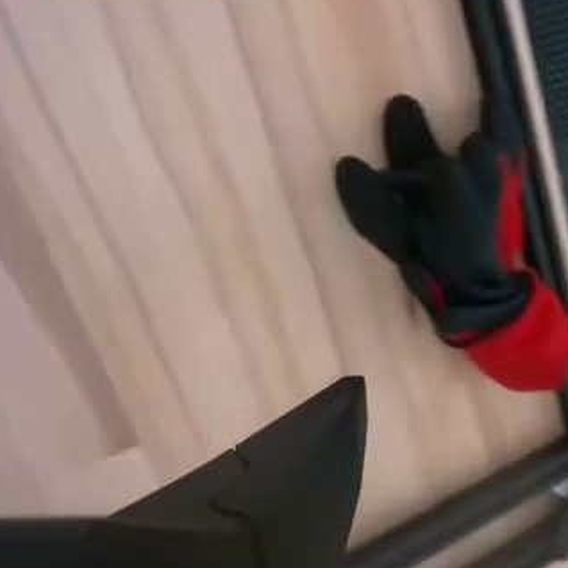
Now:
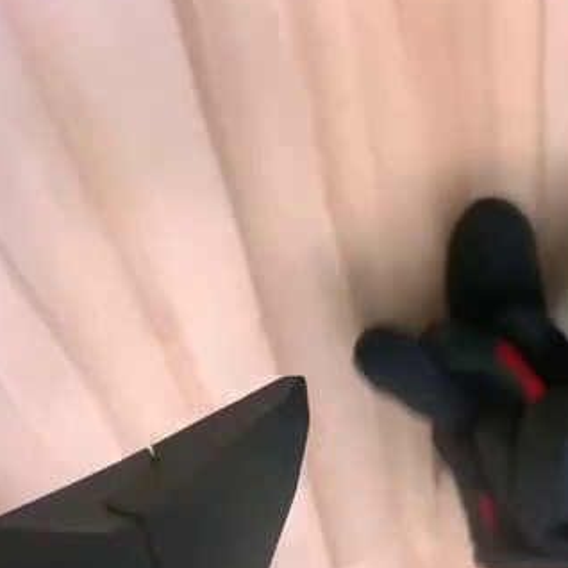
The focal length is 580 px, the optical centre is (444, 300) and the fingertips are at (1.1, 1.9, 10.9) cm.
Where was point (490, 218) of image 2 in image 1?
[399, 103]
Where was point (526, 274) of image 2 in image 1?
[426, 133]
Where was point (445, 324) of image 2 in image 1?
[388, 169]
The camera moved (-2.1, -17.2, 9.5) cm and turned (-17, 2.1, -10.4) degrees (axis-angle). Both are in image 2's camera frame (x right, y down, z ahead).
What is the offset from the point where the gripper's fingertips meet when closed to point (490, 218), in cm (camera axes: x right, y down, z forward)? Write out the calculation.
In image 1: (399, 103)
Lens distortion: small
Without the rotation = (399, 103) rotated by (17, -2.1, 10.4) degrees = (428, -126)
Parallax in y = -126 - 218 = -344 px
Pixels from centre = -126 - 300 = -426 px
Depth = (focal length × move down - pixels from centre × move ahead) / parallax = (580 × (-17.2) - (-426) × 9.5) / (-344) = (-9976 - (-4047)) / (-344) = -5929 / (-344) = 17.2 cm
Right of the camera = (x - centre x) × depth / focal length = (490 - 444) × 17.2 / 580 = 1.4 cm
Down from the camera = (y - centre y) × depth / focal length = (218 - 300) × 17.2 / 580 = -2.4 cm
From the fingertips = (right, down, depth) - fingertips = (1.4, -2.4, 17.2) - (1.1, 1.9, 10.9) = (0.3, -4.3, 6.3) cm
Between the fingers? no
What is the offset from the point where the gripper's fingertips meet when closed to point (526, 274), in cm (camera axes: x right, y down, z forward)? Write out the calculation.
In image 1: (426, 133)
Lens distortion: small
Without the rotation = (426, 133) rotated by (17, -2.1, 10.4) degrees = (453, -80)
Parallax in y = -80 - 274 = -354 px
Pixels from centre = -80 - 300 = -380 px
Depth = (focal length × move down - pixels from centre × move ahead) / parallax = (580 × (-17.2) - (-380) × 9.5) / (-354) = (-9976 - (-3610)) / (-354) = -6366 / (-354) = 18.0 cm
Right of the camera = (x - centre x) × depth / focal length = (526 - 444) × 18.0 / 580 = 2.5 cm
Down from the camera = (y - centre y) × depth / focal length = (274 - 300) × 18.0 / 580 = -0.8 cm
From the fingertips = (right, down, depth) - fingertips = (2.5, -0.8, 18.0) - (1.1, 1.9, 10.9) = (1.4, -2.7, 7.1) cm
Between the fingers? no
